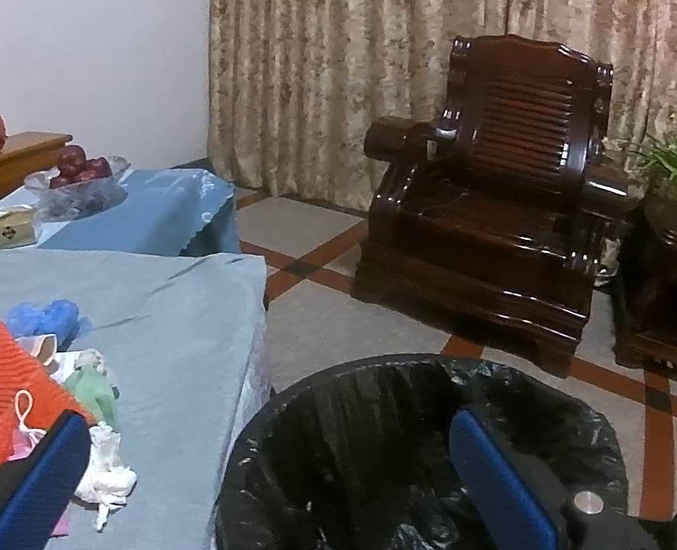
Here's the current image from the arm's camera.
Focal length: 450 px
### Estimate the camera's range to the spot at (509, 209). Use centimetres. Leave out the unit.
155

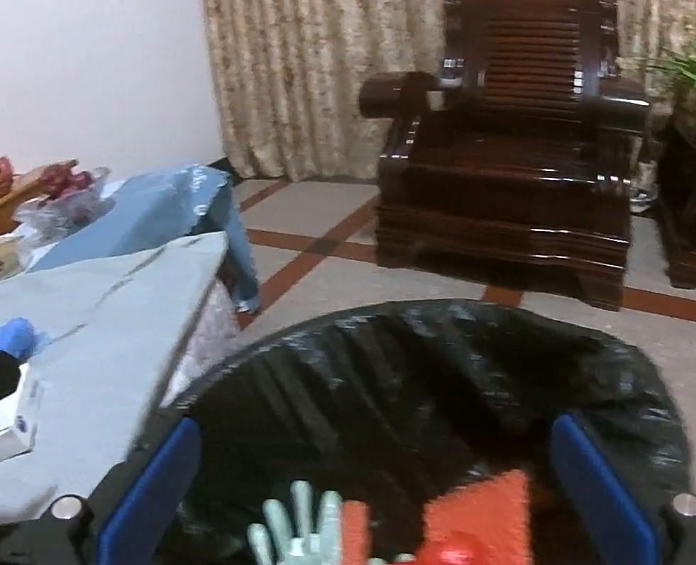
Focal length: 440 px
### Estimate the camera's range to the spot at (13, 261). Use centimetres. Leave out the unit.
67

